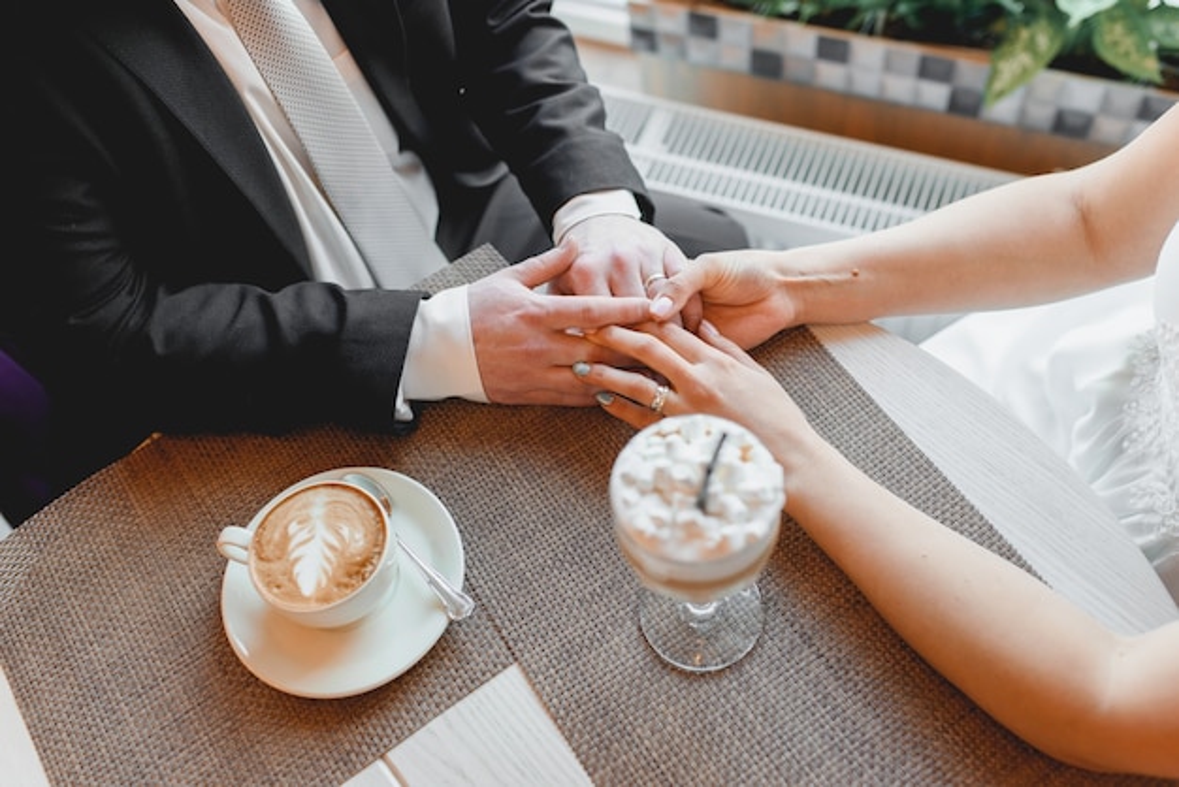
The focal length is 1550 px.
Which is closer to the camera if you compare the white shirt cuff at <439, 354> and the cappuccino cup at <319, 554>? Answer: cappuccino cup
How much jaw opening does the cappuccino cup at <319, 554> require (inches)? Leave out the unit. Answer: 3.3
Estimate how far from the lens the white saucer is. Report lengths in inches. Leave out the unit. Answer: 34.9
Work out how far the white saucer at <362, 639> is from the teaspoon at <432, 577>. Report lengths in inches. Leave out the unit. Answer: 2.1
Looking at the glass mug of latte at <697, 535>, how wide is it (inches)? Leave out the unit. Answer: 3.3
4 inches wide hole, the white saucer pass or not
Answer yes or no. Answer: No.
